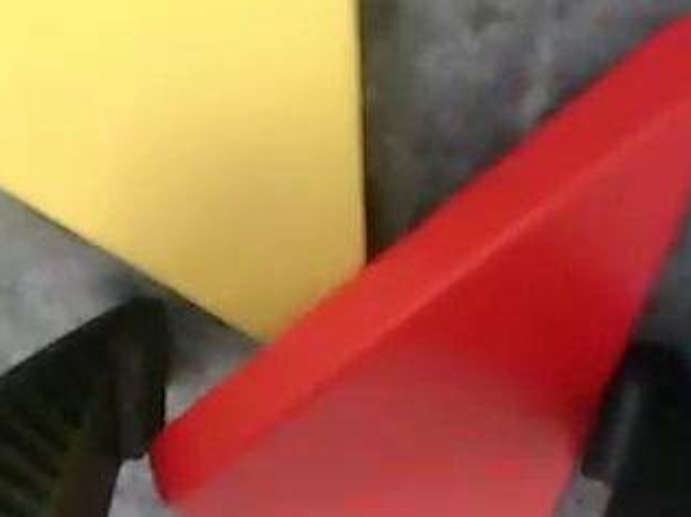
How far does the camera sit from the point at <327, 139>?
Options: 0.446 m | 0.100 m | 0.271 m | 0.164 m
0.100 m
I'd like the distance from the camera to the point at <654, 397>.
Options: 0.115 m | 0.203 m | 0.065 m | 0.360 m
0.115 m
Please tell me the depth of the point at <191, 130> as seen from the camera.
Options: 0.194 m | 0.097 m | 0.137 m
0.097 m
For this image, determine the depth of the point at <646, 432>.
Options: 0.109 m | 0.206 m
0.109 m
